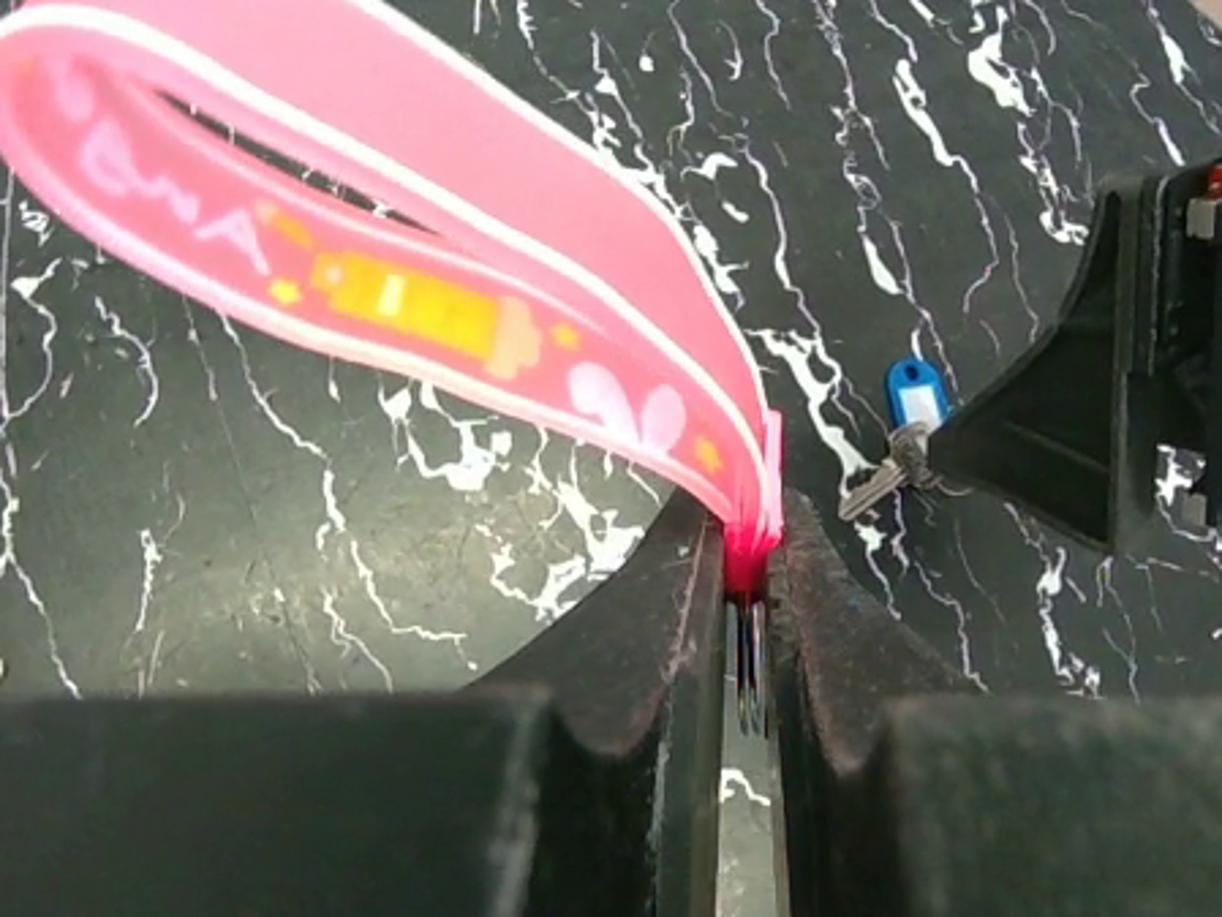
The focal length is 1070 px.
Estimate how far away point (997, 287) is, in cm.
45.3
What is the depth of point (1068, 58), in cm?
52.0
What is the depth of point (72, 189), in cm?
9.1
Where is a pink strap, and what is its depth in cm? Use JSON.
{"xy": [534, 287], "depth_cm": 10.0}
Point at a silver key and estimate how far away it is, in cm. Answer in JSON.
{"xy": [891, 485], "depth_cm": 39.7}
